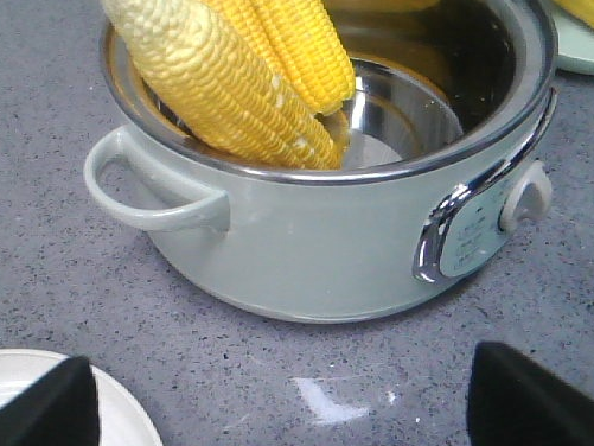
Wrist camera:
### In the left-right direction, how far is the corn at pixel 191,57 from the fingers?
1.3 in to the left

### What's the spacing between the jaw tips and the pot at pixel 362,241?
6.2 in

### In the wrist camera, up or down from the end effector centerline, how far is the corn at pixel 191,57?
2.1 in up

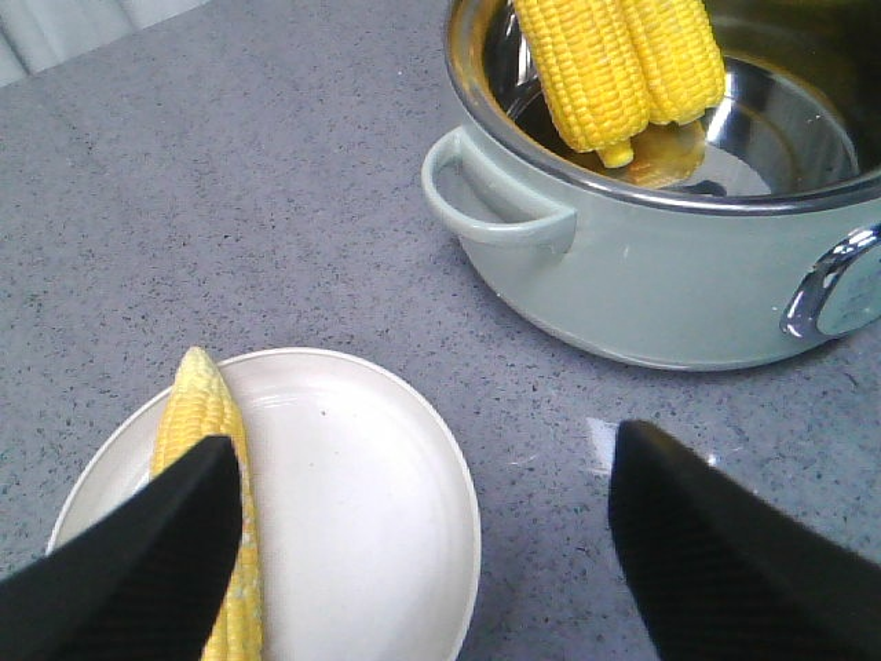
### In the left-right direction, how far is the cream plate at pixel 368,503 from the fingers?
1.0 in to the left

### What's the spacing between the jaw tips and the pot at pixel 735,260?
7.5 in

### In the wrist camera, up or down from the end effector centerline, how far is the corn at pixel 580,42?
2.6 in up

